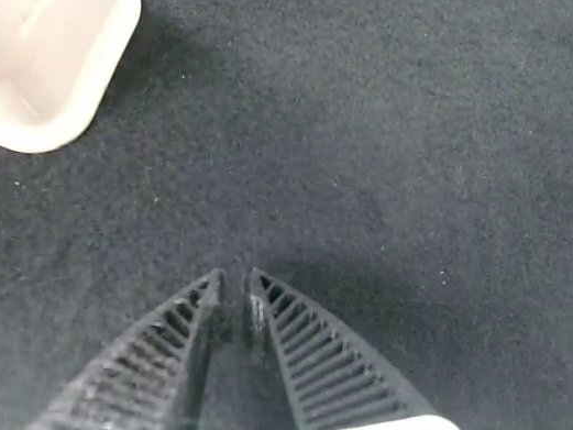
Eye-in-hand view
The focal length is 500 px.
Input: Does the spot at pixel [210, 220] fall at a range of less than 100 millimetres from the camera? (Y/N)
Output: N
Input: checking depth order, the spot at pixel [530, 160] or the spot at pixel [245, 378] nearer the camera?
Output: Between the spot at pixel [530, 160] and the spot at pixel [245, 378], the one more in the foreground is the spot at pixel [245, 378].
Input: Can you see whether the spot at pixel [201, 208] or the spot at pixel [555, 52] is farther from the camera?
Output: Looking at the spot at pixel [201, 208] and the spot at pixel [555, 52], the one further back is the spot at pixel [555, 52].
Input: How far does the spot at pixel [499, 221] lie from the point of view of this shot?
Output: The z-distance from the camera to the spot at pixel [499, 221] is 149 millimetres.
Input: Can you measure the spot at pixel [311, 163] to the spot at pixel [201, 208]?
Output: A straight line from the spot at pixel [311, 163] to the spot at pixel [201, 208] would be 35 millimetres long.
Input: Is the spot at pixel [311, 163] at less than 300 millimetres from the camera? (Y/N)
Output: Y
